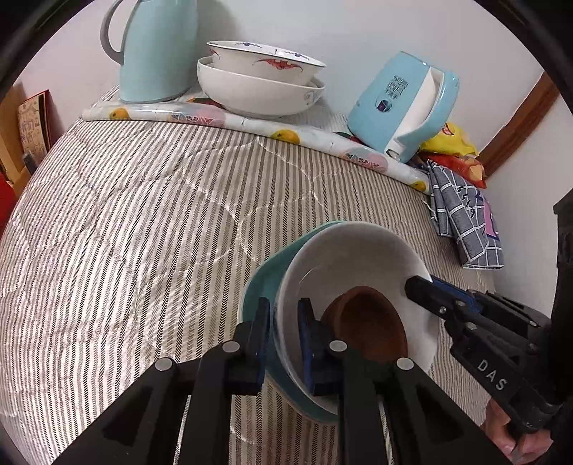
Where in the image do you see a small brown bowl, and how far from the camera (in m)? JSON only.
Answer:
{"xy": [369, 322], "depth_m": 0.132}

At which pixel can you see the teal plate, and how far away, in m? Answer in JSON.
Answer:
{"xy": [265, 283], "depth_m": 0.136}

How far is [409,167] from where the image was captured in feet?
1.017

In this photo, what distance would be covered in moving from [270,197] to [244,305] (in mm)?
129

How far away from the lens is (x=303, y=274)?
12.4 cm

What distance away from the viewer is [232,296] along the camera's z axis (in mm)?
170

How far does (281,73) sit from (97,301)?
30.5 cm

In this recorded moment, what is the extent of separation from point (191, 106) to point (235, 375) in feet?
1.015

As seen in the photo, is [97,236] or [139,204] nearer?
[97,236]

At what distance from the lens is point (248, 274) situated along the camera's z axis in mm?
182

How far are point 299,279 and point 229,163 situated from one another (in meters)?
0.173

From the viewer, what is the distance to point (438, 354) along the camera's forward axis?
202 mm

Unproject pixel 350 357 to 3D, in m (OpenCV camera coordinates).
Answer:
(0.025, 0.040, 0.071)

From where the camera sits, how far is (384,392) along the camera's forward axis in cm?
6.3

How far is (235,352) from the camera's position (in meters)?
0.074

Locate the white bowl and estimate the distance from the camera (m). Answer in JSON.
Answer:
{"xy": [354, 258], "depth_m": 0.146}

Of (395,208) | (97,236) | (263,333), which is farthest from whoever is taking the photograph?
(395,208)

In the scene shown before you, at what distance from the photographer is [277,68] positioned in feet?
0.647

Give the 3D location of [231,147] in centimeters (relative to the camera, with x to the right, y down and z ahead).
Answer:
(-6.2, -12.4, 24.3)

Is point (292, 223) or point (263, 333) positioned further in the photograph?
point (292, 223)

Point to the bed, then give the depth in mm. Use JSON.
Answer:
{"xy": [125, 222], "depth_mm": 166}
